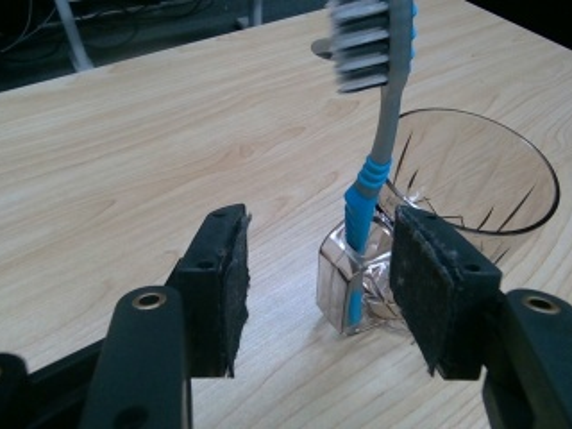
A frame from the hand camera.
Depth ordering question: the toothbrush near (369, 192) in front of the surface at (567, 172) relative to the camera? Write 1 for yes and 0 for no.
1
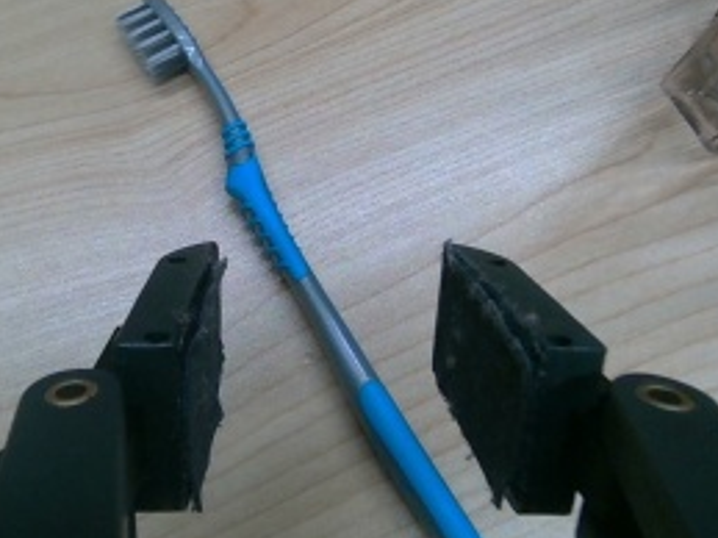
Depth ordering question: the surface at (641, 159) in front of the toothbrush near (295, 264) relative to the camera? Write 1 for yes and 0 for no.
0
